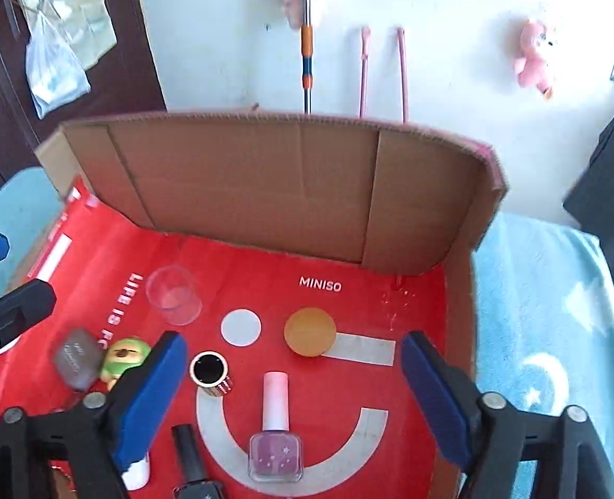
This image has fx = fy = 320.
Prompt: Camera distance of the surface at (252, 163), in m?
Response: 0.216 meters

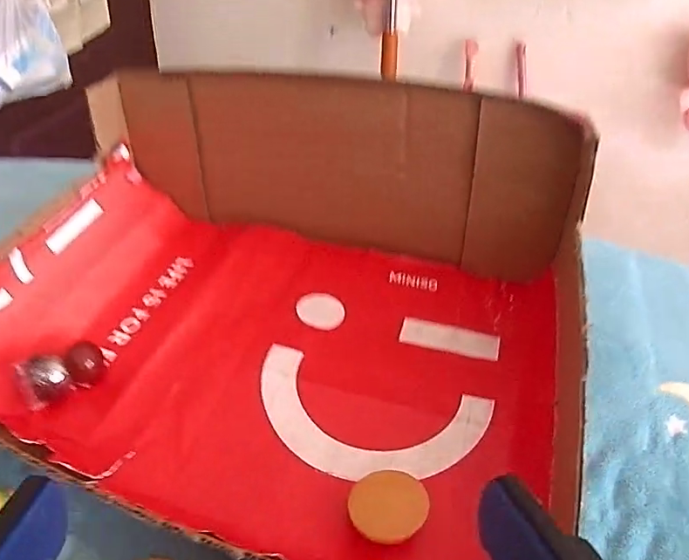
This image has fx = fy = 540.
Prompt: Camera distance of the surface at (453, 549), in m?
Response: 0.221 meters

